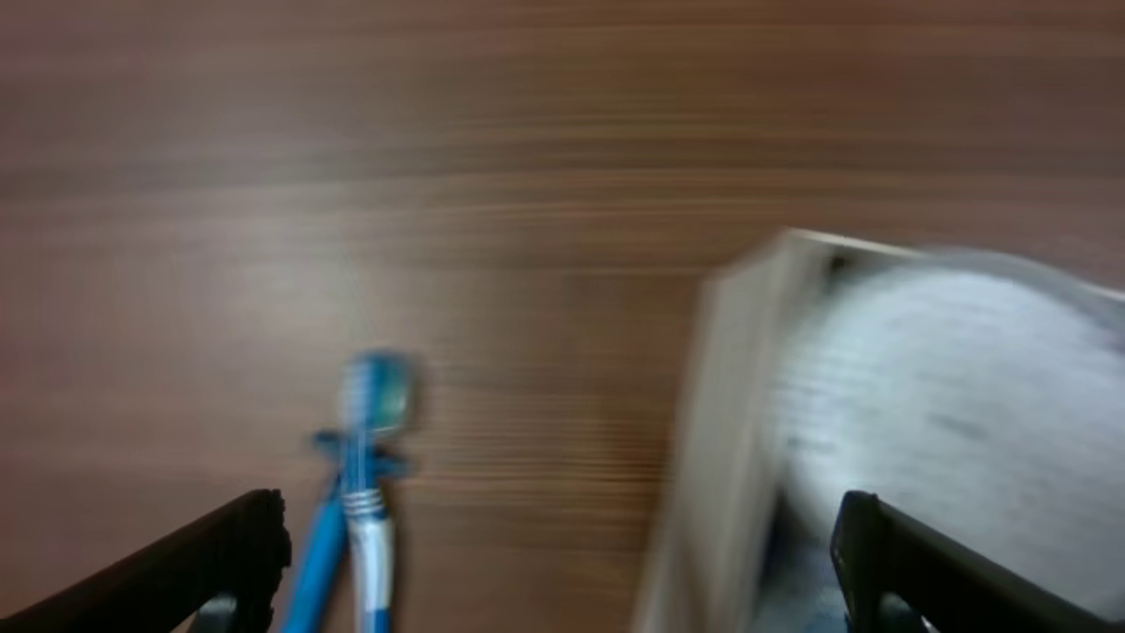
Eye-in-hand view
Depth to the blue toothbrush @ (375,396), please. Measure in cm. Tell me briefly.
24 centimeters or so.
